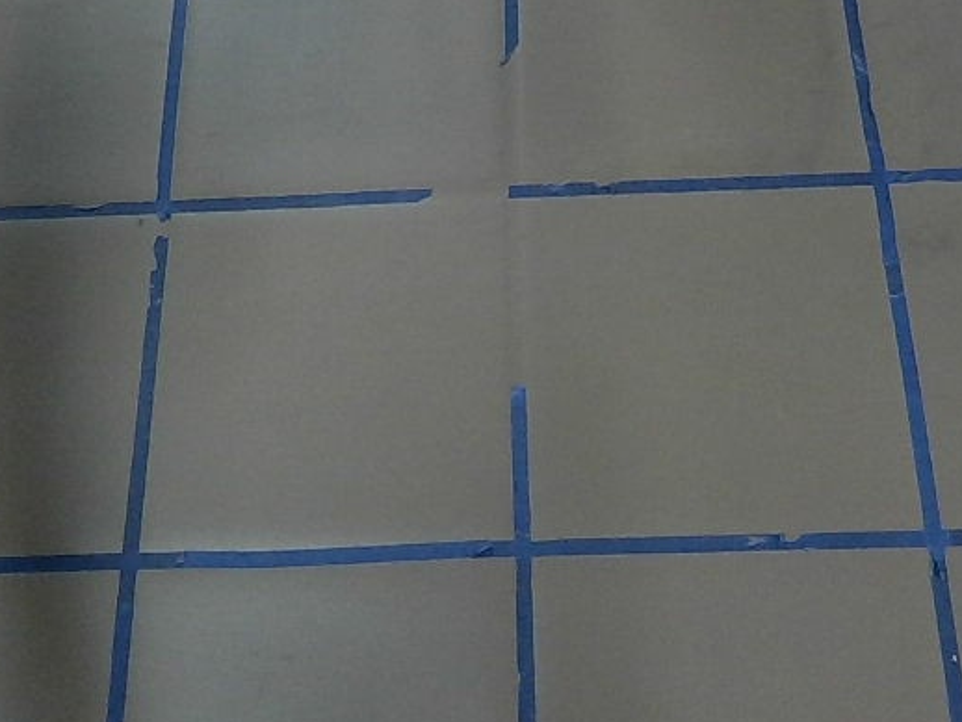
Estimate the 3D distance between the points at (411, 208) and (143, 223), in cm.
18.6
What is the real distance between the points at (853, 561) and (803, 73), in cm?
33.5
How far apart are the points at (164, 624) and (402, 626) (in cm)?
14.3
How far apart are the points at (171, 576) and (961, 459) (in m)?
0.49
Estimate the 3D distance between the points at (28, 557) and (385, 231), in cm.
30.2
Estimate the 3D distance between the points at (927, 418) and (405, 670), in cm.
35.3
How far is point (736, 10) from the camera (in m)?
0.94
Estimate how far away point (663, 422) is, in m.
0.81
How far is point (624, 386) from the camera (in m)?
0.83
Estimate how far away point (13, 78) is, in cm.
94.2
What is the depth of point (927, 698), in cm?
74.0
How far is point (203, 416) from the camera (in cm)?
83.1
